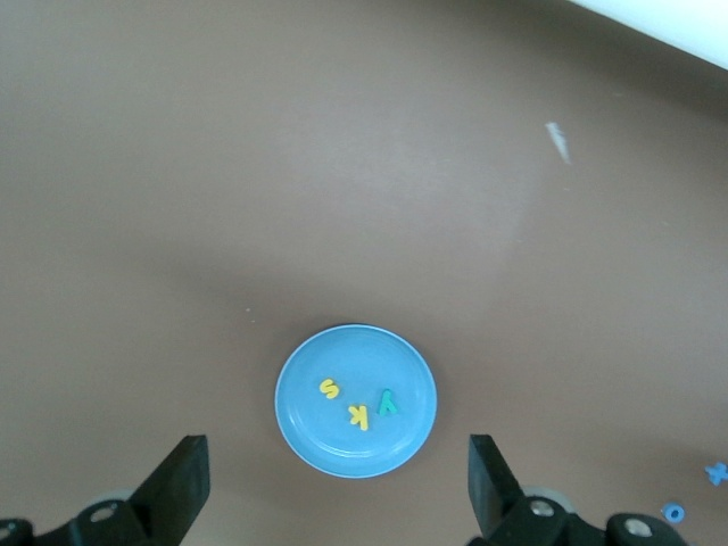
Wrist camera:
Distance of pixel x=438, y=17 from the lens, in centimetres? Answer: 50.6 centimetres.
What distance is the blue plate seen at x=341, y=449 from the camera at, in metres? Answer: 0.565 metres.
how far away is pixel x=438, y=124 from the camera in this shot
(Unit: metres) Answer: 0.523 metres.
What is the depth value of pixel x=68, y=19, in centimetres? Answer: 50.0 centimetres.
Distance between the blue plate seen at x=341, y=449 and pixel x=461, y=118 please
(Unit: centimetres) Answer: 43.7 centimetres.
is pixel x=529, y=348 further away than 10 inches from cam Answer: Yes.
